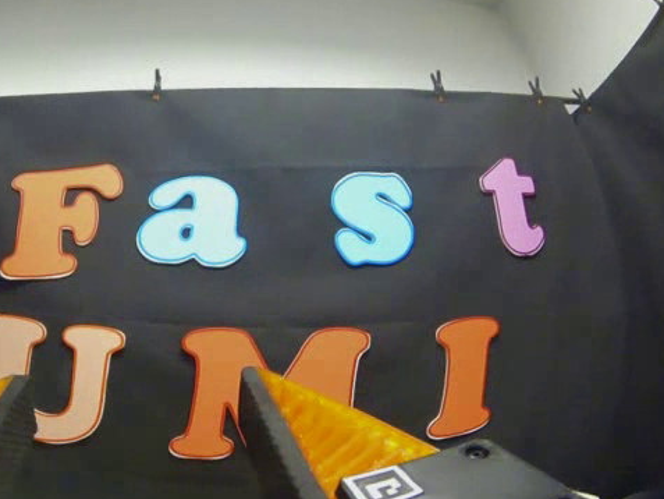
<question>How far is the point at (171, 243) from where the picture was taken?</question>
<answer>0.838 m</answer>
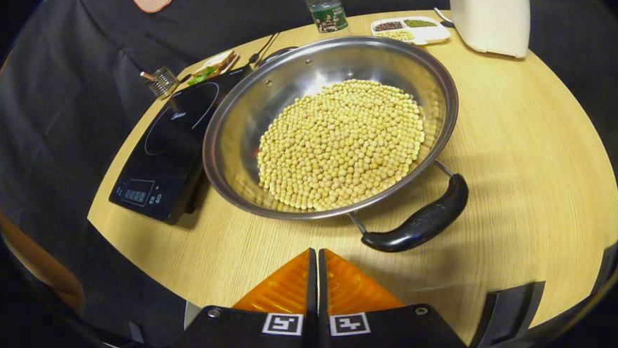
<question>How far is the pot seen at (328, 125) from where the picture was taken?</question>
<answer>0.259 m</answer>
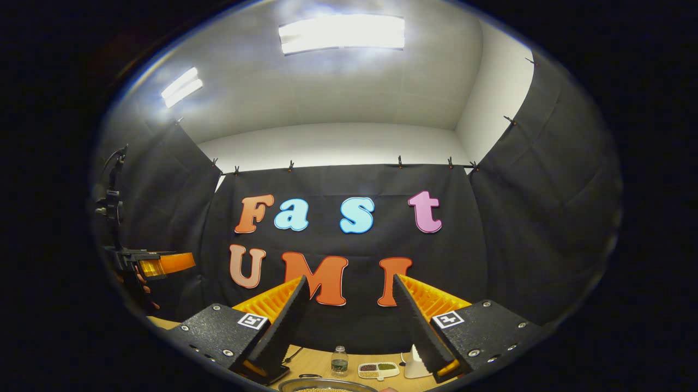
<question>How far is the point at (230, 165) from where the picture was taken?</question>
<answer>2.030 m</answer>
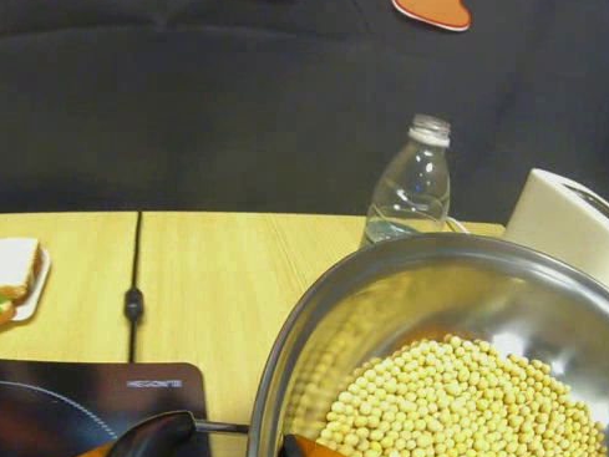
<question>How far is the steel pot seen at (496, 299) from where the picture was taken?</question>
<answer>0.247 m</answer>
